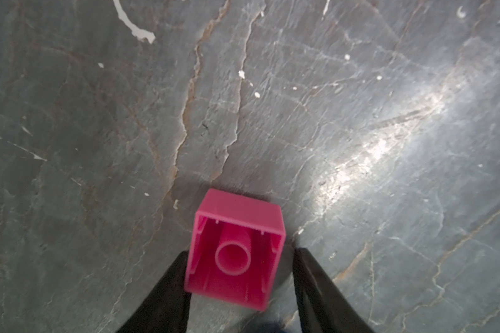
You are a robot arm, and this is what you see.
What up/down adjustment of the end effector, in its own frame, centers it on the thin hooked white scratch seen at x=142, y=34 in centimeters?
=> up by 8.7 centimeters
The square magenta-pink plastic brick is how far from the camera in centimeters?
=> 8.3 centimeters
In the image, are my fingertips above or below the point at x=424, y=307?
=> above
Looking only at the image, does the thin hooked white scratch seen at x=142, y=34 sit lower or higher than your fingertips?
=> higher
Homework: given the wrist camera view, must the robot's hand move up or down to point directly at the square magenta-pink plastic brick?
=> up
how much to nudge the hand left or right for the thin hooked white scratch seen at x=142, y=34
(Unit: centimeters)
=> left by 4.1 centimeters
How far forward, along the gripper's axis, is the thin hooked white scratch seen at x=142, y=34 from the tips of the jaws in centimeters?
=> 3.2 centimeters
